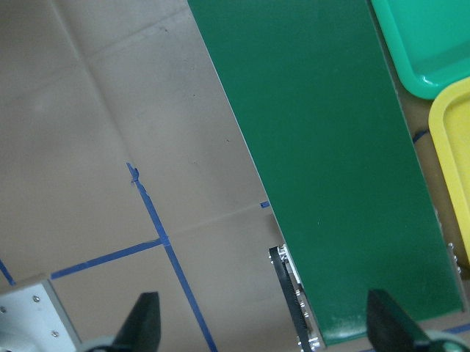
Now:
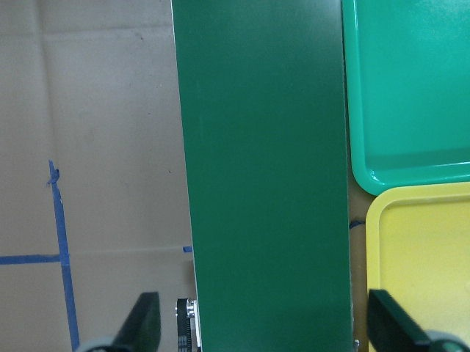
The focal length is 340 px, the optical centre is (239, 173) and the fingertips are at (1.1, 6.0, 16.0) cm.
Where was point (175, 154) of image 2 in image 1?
[227, 123]
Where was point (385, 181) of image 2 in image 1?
[438, 81]
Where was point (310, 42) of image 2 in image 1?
out of view
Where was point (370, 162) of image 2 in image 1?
[417, 67]
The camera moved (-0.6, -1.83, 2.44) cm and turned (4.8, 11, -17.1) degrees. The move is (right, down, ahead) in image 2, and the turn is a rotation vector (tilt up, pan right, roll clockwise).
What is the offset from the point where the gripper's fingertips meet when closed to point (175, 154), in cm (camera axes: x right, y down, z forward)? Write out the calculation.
In image 1: (227, 123)
Lens distortion: small
With the camera's turn undone = (227, 123) rotated by (-4.8, -11, 17.1) degrees = (173, 140)
Parallax in y = 140 - 154 = -14 px
Pixels from centre = 140 - 173 = -33 px
Depth = (focal length * move down - pixels from centre * move ahead) / parallax = (340 * (-1.83) - (-33) * 2.44) / (-14) = (-622.2 - (-80.52)) / (-14) = -541.68 / (-14) = 38.7 cm
Right of the camera = (x - centre x) * depth / focal length = (175 - 239) * 38.7 / 340 = -7.3 cm
Down from the camera = (y - centre y) * depth / focal length = (154 - 173) * 38.7 / 340 = -2.2 cm
Offset = (right, down, depth) - fingertips = (-7.3, -2.2, 38.7) - (1.1, 6.0, 16.0) = (-8.4, -8.2, 22.7) cm
Between the fingers? no
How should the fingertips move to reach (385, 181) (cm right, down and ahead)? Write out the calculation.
In image 1: (438, 81)
Lens distortion: small, but there's too little parallax to triangulate reliably
Estimated depth: about 36.0 cm
Right of the camera = (x - centre x) * depth / focal length = (385 - 239) * 36.0 / 340 = 15.5 cm
Down from the camera = (y - centre y) * depth / focal length = (181 - 173) * 36.0 / 340 = 0.8 cm
Offset = (right, down, depth) - fingertips = (15.5, 0.8, 36.0) - (1.1, 6.0, 16.0) = (14.4, -5.2, 20.0) cm
Between the fingers? no
